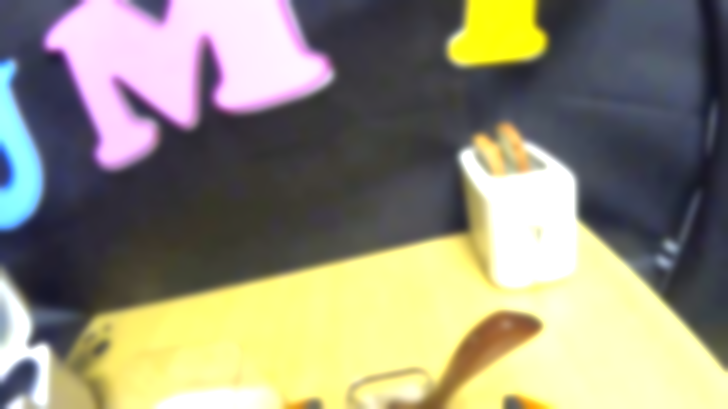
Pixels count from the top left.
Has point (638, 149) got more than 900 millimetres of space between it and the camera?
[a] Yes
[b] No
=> b
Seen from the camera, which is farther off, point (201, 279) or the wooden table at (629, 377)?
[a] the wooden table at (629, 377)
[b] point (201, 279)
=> b
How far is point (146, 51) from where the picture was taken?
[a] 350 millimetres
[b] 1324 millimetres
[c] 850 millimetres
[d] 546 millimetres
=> a
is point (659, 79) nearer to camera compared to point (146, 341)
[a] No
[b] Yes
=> b
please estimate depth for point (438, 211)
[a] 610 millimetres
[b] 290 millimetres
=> a
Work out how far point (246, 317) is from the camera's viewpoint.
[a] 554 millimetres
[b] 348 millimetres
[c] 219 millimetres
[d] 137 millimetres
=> a
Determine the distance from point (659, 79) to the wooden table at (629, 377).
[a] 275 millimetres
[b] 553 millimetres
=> b
